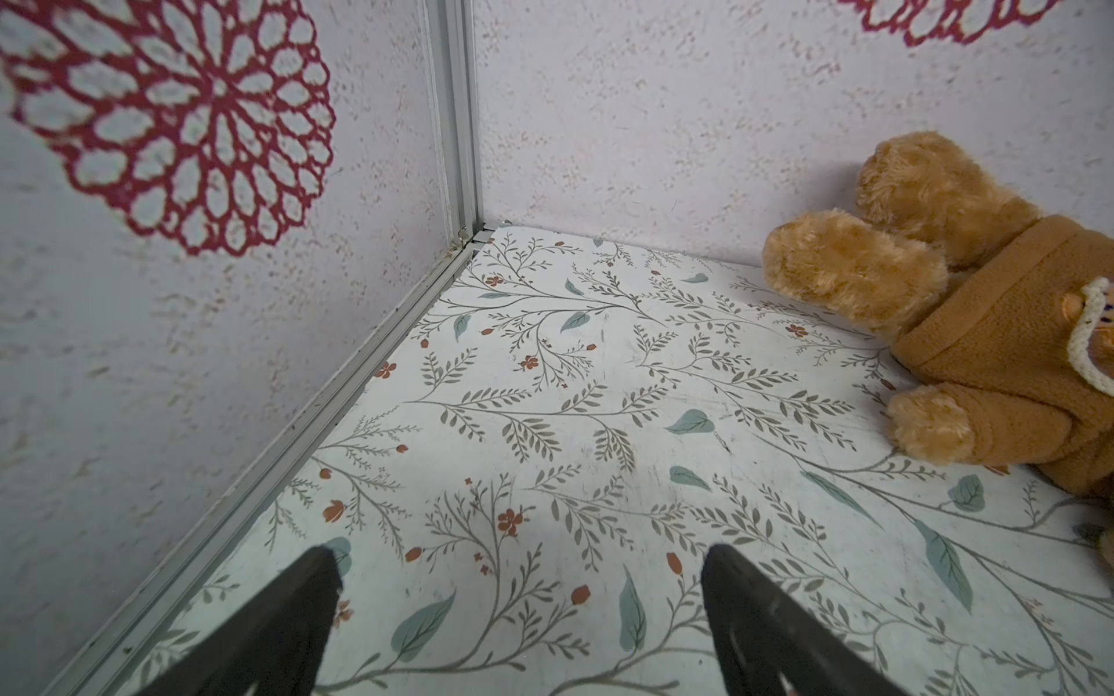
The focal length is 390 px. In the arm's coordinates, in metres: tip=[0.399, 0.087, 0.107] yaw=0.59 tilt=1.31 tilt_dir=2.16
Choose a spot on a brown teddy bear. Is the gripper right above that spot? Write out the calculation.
Brown teddy bear: at (977, 336)
Where the gripper would land: (535, 671)
Offset right in the image: about 0.269 m
Offset up in the image: about 0.139 m
Image right, in the arm's axes = (cos(yaw), sin(yaw)) = (cos(0.59), sin(0.59)) = (0.831, 0.556)
Image up, in the arm's axes = (-sin(yaw), cos(yaw)) = (-0.556, 0.831)
Move = offset right * image right + offset up * image up = 0.269 * (0.831, 0.556) + 0.139 * (-0.556, 0.831) = (0.146, 0.265) m
Goal = tip + move = (0.399, 0.087) + (0.146, 0.265) = (0.545, 0.352) m
Length of the move = sqrt(0.146^2 + 0.265^2) = 0.303 m
Lined up (within 0.02 m)? 0.303 >= 0.02, so no
